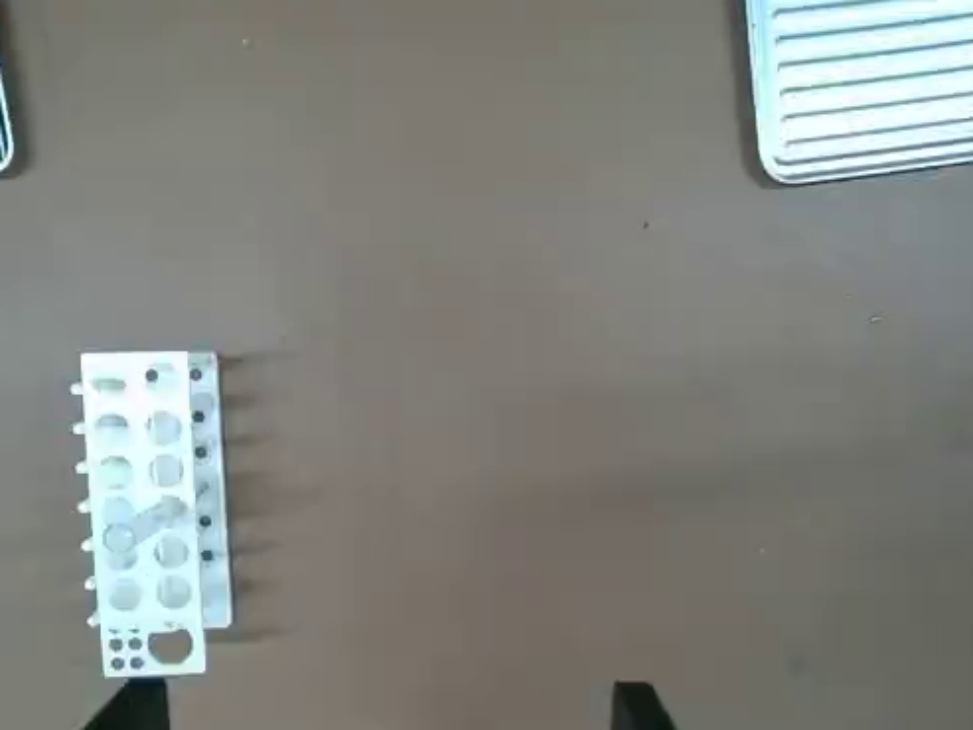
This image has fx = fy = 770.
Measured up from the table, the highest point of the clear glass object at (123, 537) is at 95 millimeters.
